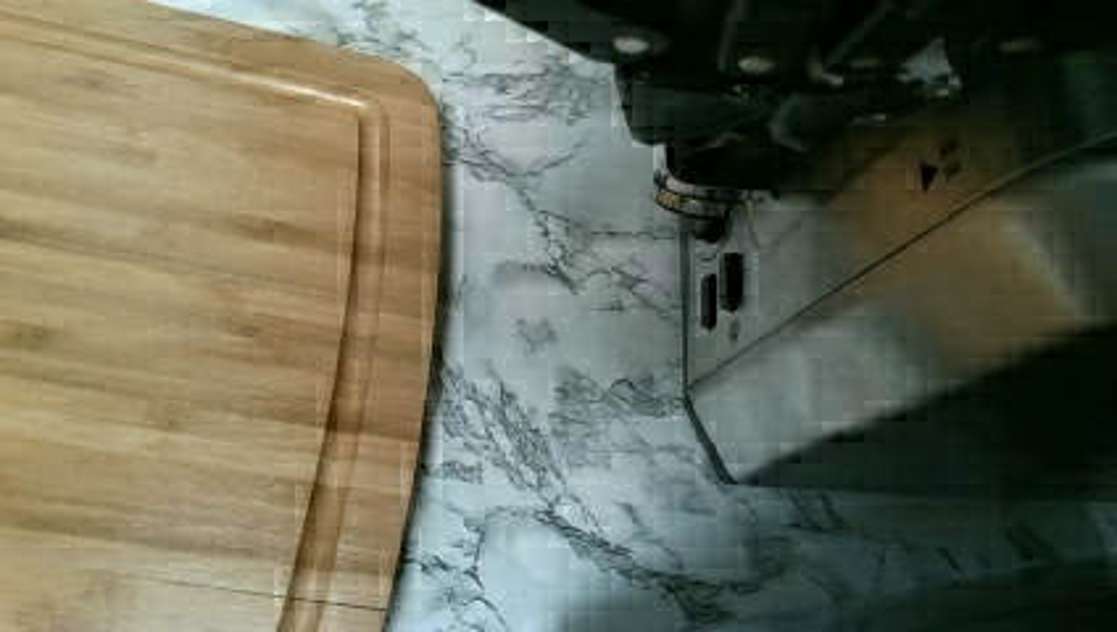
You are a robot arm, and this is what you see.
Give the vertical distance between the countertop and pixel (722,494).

0.0 centimetres

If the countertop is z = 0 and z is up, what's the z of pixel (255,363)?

1.8 centimetres

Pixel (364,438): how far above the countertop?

1.8 centimetres

